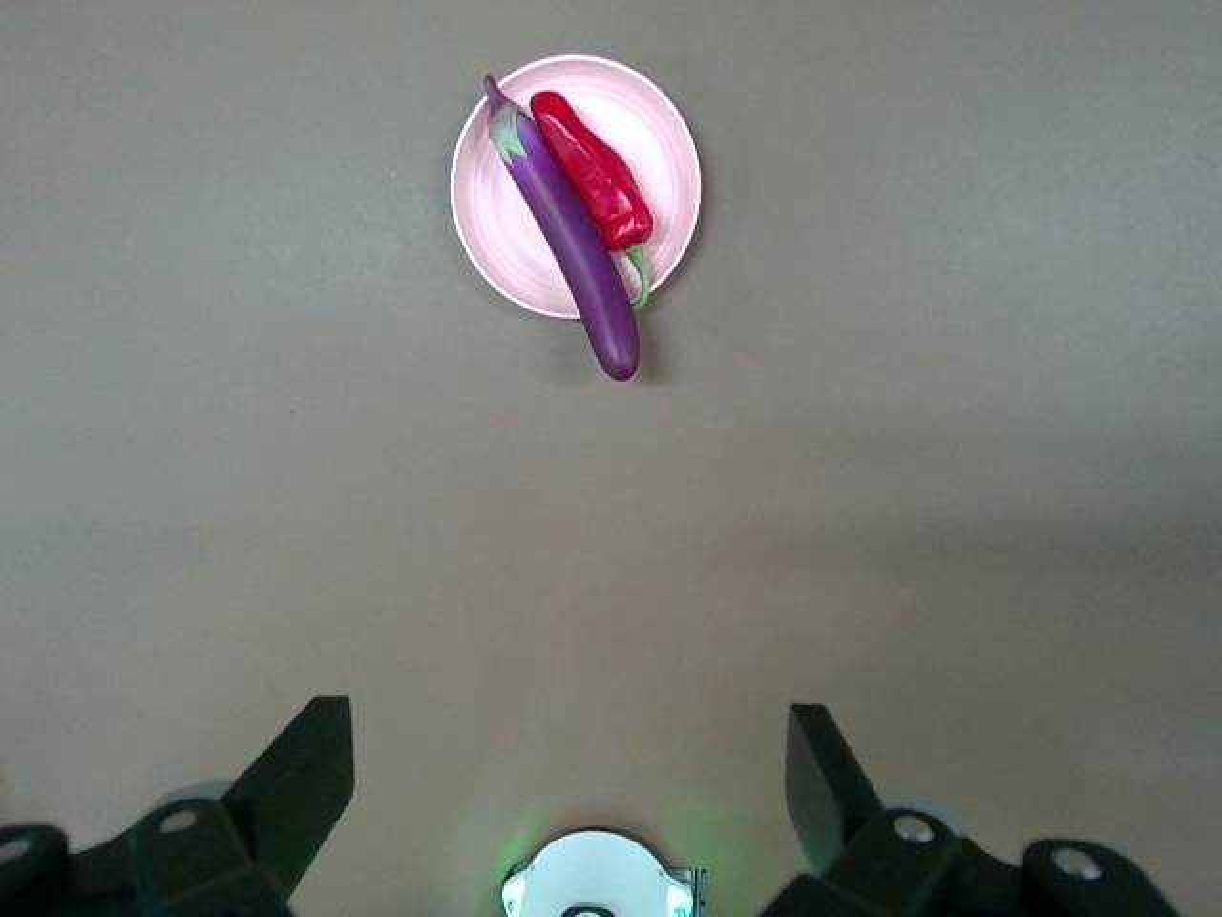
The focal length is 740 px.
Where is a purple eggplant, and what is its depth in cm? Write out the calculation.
Location: (575, 239)
Endpoints: (492, 76), (635, 370)
Apparent size = √((635 - 492)² + (370 - 76)²) = 327 px
Actual size ≈ 25.1 cm
Depth = focal length · actual size / apparent size = 740 · 25.1 / 327 = 56.8 cm
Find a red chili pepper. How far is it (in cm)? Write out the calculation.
Location: (596, 170)
Endpoints: (552, 91), (648, 269)
Apparent size = √((648 - 552)² + (269 - 91)²) = 202 px
Actual size ≈ 15.0 cm
Depth = focal length · actual size / apparent size = 740 · 15.0 / 202 = 55.0 cm
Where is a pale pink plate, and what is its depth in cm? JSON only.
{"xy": [625, 109], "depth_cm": 58.1}
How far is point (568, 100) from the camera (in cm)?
56.1
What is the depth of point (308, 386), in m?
0.65
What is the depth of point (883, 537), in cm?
65.1
